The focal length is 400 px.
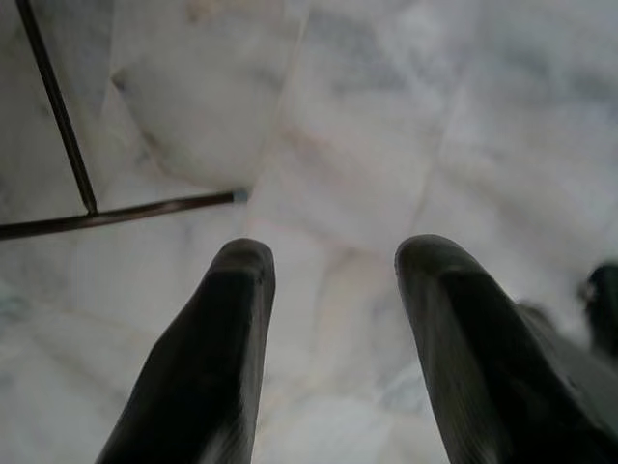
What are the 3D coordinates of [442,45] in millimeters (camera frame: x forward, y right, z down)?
(607, 199, -293)

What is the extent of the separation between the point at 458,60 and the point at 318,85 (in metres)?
0.221

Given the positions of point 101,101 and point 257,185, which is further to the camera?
point 101,101

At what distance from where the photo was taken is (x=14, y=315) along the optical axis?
0.848 meters

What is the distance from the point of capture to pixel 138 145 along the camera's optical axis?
0.749m

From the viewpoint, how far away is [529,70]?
1.930 feet

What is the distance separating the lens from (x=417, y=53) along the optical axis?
614 millimetres

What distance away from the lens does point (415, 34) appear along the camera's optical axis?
612mm

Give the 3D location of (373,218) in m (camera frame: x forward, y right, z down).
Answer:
(0.636, 0.095, -0.025)

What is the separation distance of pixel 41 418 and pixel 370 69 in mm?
967

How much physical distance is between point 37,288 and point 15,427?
304 mm

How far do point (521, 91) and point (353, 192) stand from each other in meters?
0.295

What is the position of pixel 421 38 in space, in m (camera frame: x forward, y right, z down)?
(0.611, 0.168, -0.307)

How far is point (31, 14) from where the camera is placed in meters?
0.634

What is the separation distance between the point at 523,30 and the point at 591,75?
119 millimetres

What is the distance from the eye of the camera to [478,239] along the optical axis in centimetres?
61.2

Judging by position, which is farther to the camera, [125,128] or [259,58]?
[125,128]

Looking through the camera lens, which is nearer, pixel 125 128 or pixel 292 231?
pixel 292 231

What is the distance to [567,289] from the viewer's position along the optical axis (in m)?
0.598

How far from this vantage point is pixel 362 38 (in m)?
0.626

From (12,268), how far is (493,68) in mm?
1023
